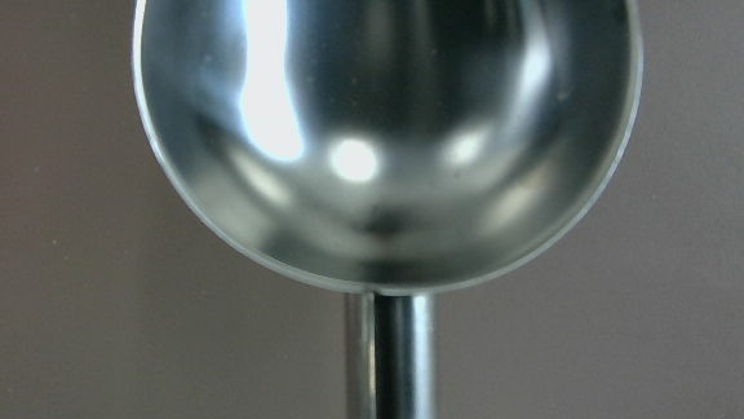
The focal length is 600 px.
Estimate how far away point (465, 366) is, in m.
0.328
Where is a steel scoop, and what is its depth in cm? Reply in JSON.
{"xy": [386, 52], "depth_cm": 13.8}
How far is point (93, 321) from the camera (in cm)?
32.3
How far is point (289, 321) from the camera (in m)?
0.324
